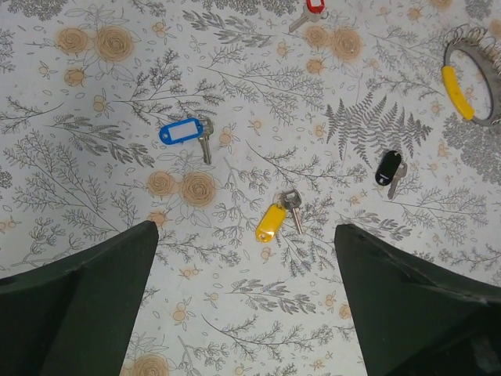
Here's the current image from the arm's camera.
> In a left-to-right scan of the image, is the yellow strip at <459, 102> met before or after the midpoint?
after
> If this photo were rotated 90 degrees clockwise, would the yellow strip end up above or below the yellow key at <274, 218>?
below
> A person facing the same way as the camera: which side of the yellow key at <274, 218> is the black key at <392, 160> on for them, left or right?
right
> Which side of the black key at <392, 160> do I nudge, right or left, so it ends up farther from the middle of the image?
left
